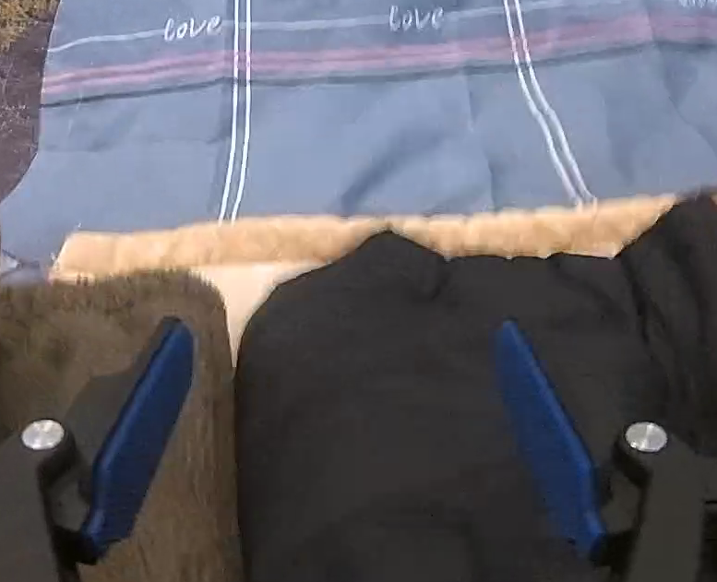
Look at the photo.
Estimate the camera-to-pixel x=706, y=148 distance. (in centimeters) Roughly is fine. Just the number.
49
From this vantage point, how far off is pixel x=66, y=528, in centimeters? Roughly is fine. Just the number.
7
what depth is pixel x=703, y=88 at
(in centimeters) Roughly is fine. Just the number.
53
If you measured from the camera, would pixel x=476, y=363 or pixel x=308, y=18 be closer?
pixel x=476, y=363
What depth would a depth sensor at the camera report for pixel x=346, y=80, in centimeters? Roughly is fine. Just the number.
57
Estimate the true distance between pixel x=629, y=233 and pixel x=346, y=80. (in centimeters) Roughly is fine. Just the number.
34
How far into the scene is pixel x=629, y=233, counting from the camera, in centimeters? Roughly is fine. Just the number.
39
